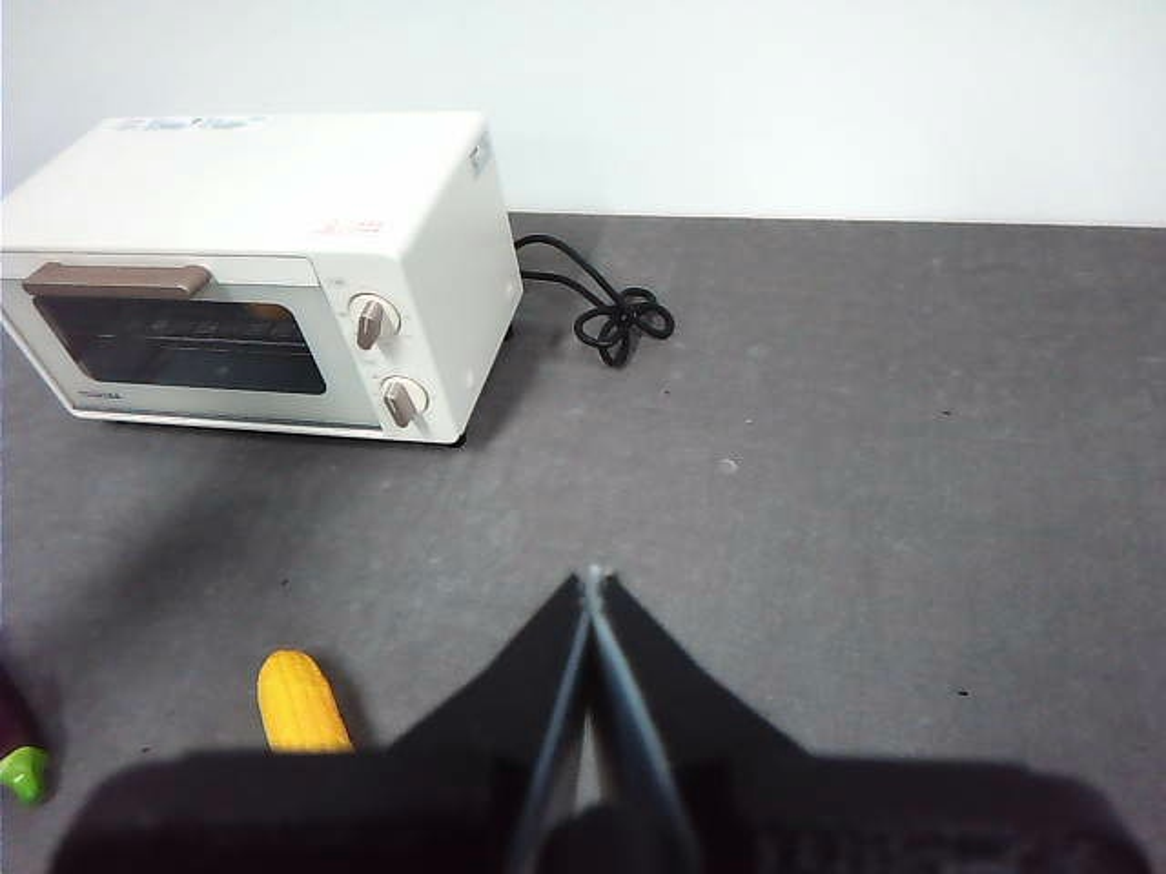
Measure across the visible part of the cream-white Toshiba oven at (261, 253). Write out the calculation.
Real size ~ 27.0 cm
Edges: (261, 117), (261, 428)
Size in pixels = 428 - 117 = 311 px
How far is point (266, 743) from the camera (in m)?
0.521
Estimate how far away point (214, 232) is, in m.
0.580
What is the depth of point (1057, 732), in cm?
48.0
